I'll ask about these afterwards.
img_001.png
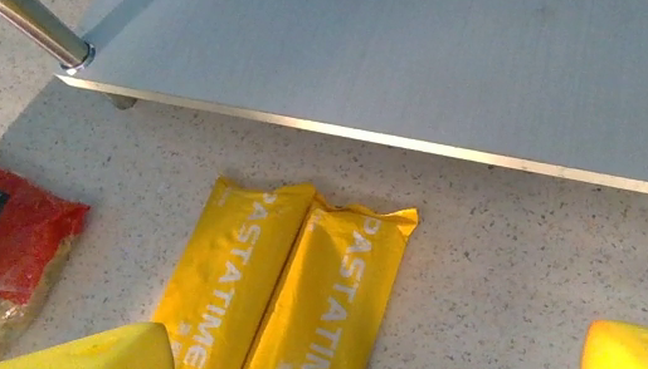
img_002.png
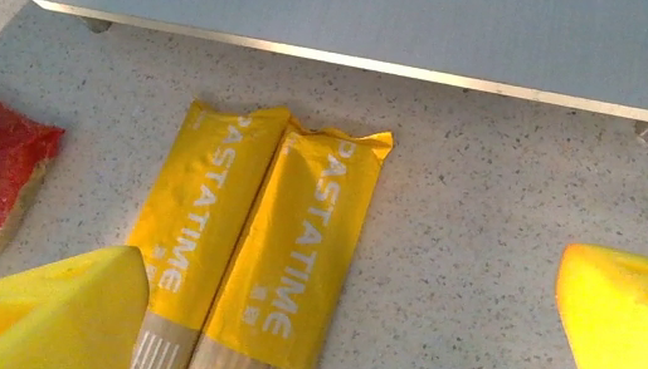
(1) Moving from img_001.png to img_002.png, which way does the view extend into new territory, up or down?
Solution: Down
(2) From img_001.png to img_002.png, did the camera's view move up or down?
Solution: Down
